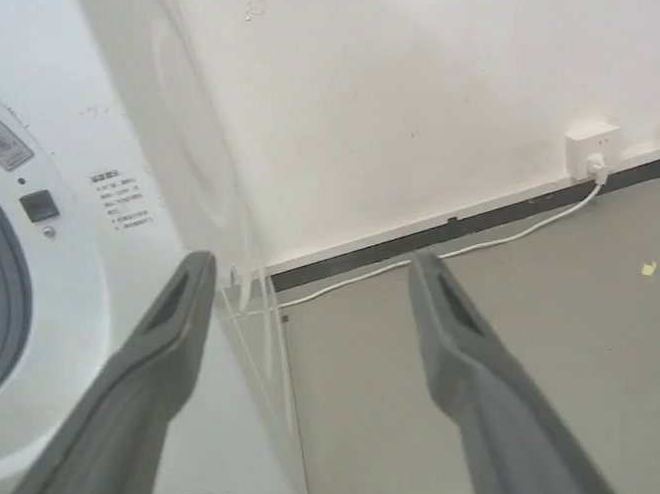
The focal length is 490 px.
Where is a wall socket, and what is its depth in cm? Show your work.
Position in the image: (595, 136)
Edges: (565, 151), (618, 151)
Apparent size = 618 − 565 = 53 px
Real size ≈ 10.4 cm
Distance from the camera = focal length × real size / apparent size = 490 × 10.4 / 53 = 96.2 cm
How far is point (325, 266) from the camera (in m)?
1.02
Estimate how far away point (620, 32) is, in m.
0.88
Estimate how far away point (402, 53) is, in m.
0.86
